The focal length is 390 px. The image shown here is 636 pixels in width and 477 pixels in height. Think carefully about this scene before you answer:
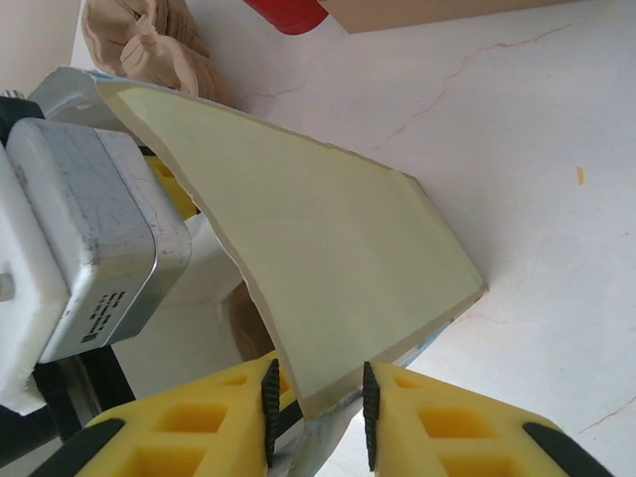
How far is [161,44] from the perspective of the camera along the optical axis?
1.231 feet

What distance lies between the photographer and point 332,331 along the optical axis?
0.12 m

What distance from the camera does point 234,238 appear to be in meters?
0.10

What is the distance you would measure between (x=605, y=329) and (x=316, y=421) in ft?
0.84

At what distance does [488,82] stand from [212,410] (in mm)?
318

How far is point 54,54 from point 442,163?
28.65 inches

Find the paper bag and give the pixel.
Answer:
(328, 258)

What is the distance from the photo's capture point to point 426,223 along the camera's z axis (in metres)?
0.27

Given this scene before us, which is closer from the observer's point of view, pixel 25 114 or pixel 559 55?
pixel 25 114

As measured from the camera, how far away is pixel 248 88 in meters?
0.43

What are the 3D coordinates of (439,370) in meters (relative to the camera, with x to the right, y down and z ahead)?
(0.100, 0.107, 0.316)

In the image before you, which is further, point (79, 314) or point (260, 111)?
point (260, 111)

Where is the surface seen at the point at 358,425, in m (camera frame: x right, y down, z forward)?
(0.038, 0.169, 0.350)

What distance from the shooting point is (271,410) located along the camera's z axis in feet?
0.28

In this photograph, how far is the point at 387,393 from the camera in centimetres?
7.3

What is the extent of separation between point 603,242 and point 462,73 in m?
0.17

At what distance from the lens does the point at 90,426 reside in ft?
0.20

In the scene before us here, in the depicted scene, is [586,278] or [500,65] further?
[500,65]
